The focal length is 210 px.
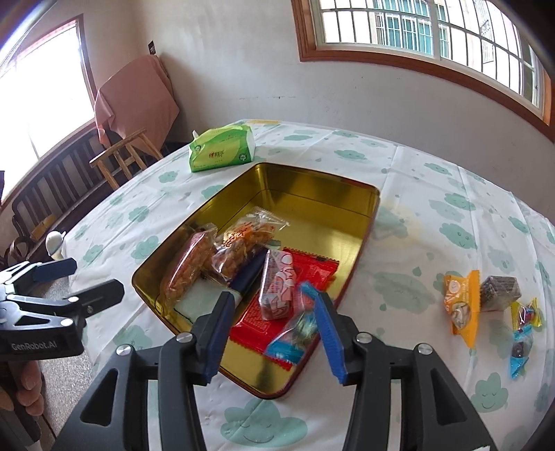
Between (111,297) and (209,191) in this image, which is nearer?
(111,297)

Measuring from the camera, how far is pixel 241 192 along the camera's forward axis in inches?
11.27

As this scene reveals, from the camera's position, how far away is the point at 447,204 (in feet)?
0.846

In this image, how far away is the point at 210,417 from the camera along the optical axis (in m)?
0.125

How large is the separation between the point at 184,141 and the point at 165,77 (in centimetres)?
82.4

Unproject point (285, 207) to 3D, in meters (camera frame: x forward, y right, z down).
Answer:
(0.294, 0.018, -0.045)

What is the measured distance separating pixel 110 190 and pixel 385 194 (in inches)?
94.28

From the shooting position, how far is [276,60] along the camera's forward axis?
987mm

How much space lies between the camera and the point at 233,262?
196 millimetres

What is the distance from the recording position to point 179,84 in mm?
1596

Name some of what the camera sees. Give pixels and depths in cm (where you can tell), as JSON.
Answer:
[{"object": "blue-ended packet", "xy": [295, 333]}, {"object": "green tissue pack", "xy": [222, 147], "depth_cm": 38.4}, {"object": "dark wrapped block", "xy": [501, 291]}, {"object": "red wrapper", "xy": [264, 323], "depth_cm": 17.0}, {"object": "orange sachet", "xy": [463, 305]}]

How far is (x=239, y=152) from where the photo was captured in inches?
15.30

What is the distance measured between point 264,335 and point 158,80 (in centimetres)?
247.3

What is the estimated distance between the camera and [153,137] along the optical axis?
1743 millimetres

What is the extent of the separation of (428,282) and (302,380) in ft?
0.533

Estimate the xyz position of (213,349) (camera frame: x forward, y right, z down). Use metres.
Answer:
(0.073, -0.023, 0.042)

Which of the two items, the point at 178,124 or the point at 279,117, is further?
the point at 178,124

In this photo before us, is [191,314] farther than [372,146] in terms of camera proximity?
No
